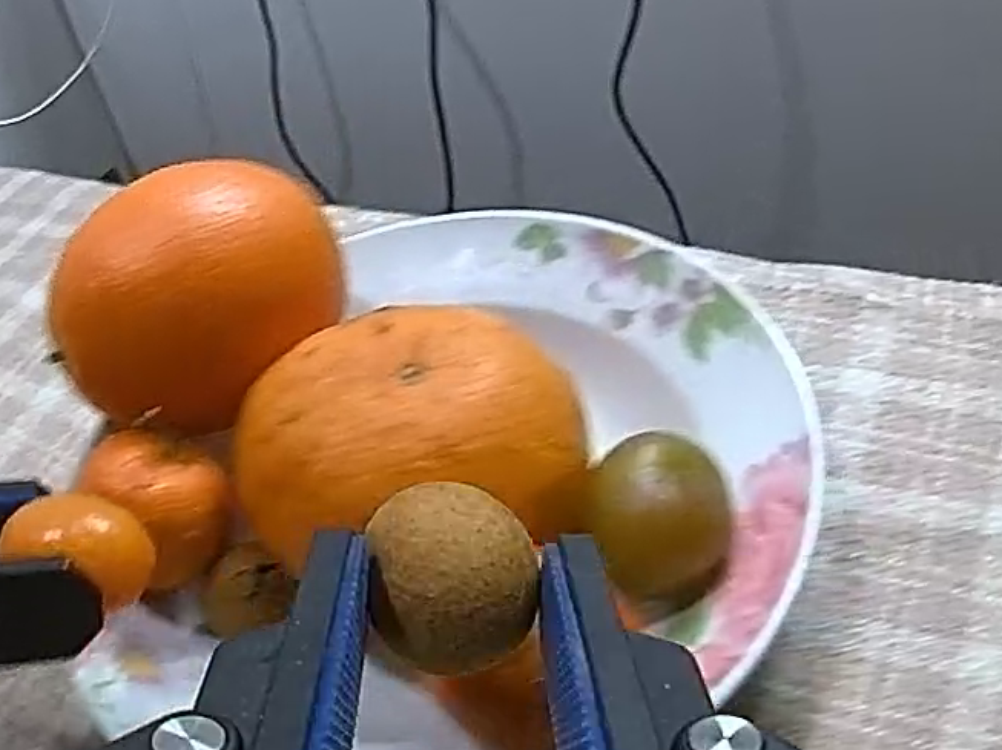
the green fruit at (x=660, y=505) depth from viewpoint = 17 centimetres.
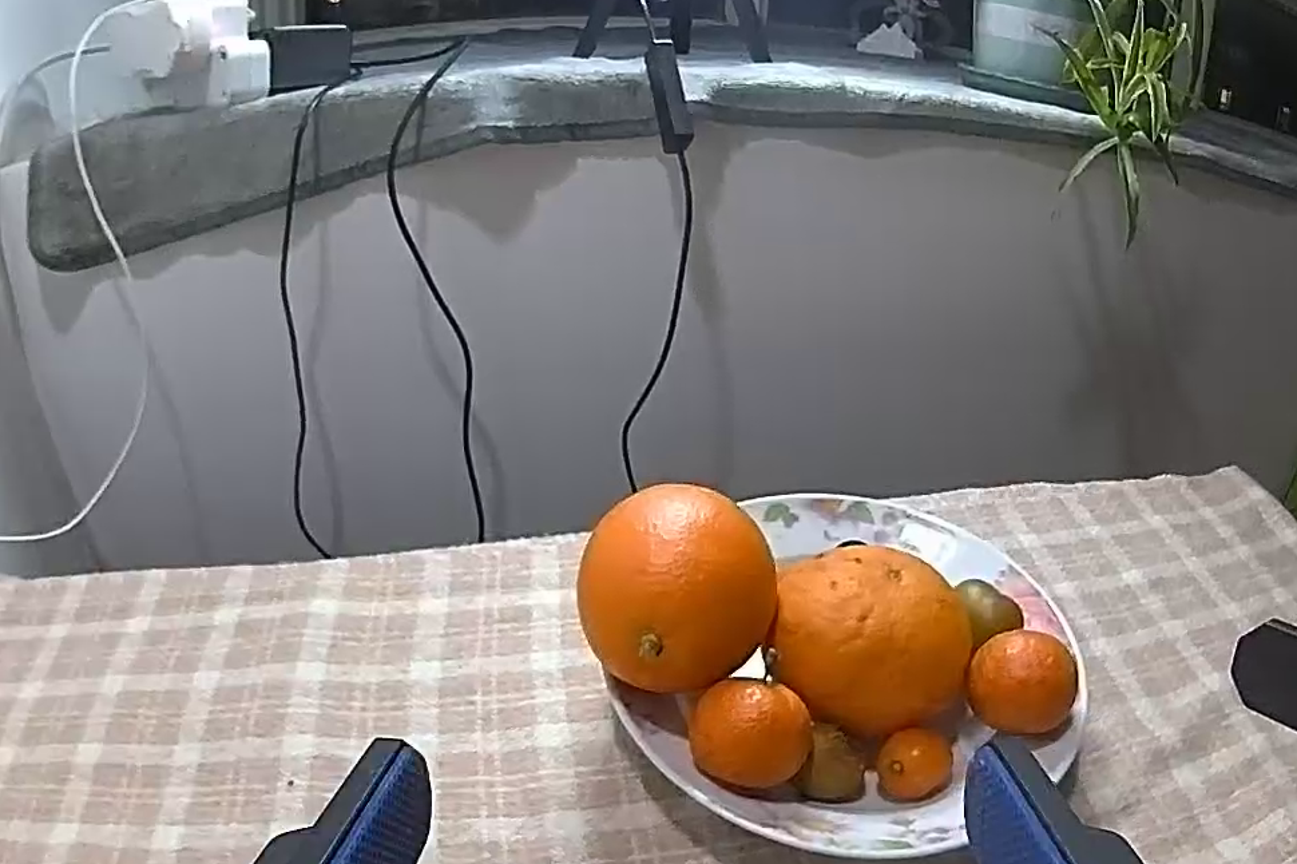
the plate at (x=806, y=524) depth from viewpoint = 36 centimetres.
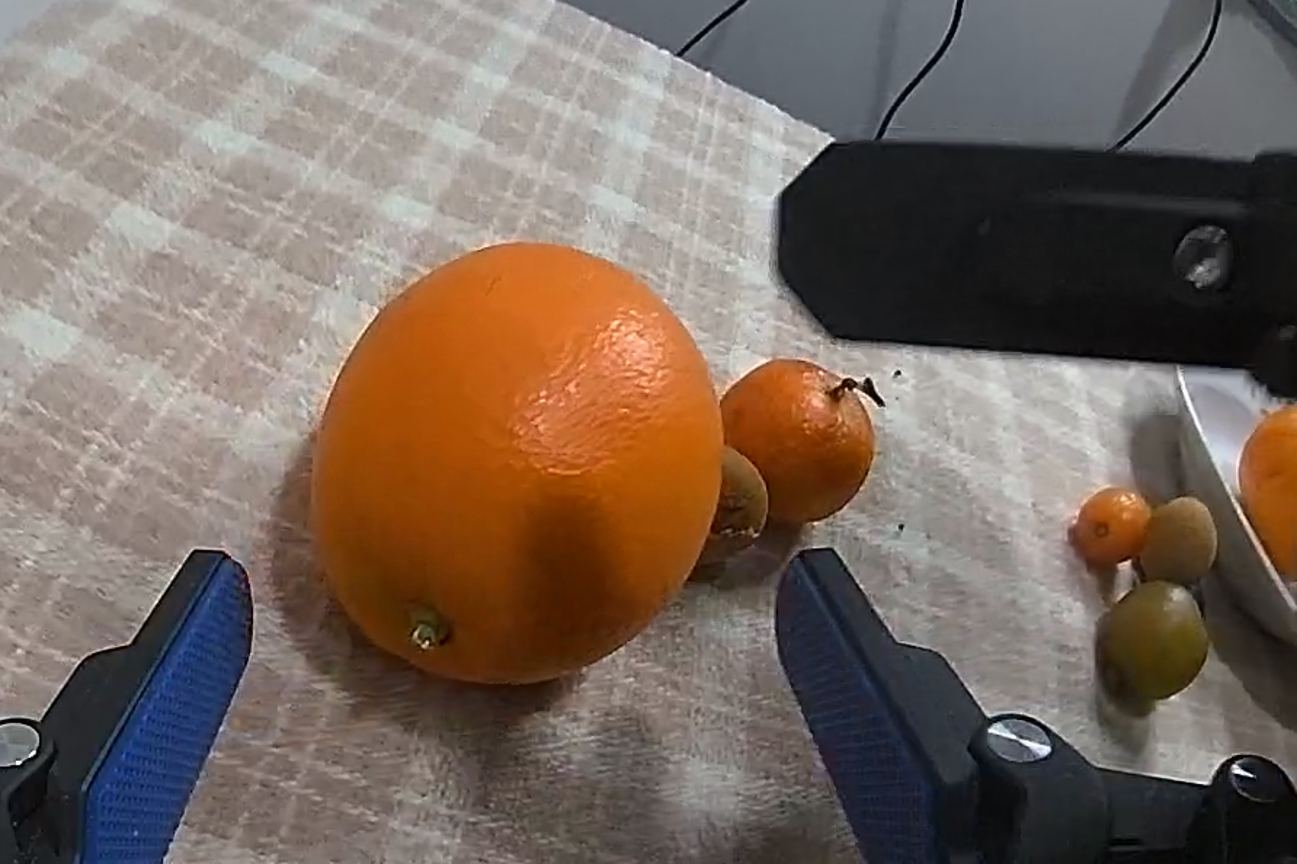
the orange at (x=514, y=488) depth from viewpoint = 11 centimetres.
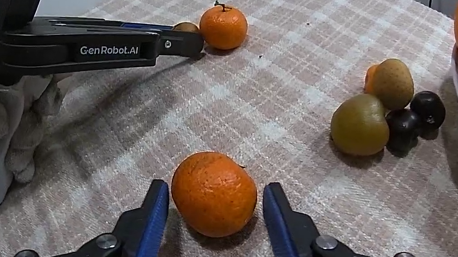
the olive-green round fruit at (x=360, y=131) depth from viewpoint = 13 centimetres.
